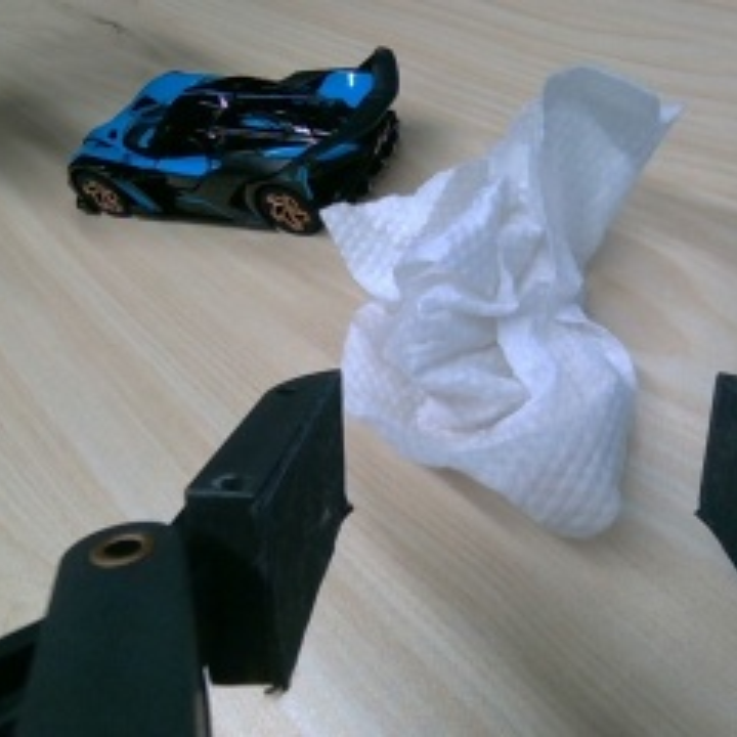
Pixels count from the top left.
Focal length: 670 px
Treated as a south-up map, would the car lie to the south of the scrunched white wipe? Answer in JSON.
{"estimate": "yes"}
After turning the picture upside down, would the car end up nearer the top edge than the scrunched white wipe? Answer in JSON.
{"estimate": "no"}
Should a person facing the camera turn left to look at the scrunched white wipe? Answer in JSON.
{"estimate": "yes"}
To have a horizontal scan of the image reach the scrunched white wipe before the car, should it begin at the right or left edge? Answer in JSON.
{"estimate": "right"}
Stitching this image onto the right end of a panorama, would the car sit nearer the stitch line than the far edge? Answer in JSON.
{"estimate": "yes"}
